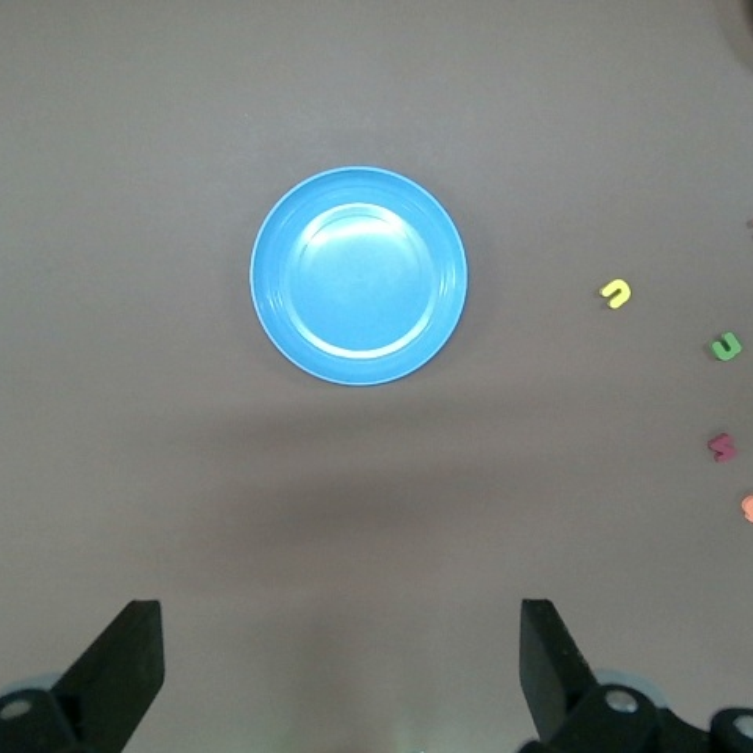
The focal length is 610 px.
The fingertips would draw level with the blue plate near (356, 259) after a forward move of 42 cm.
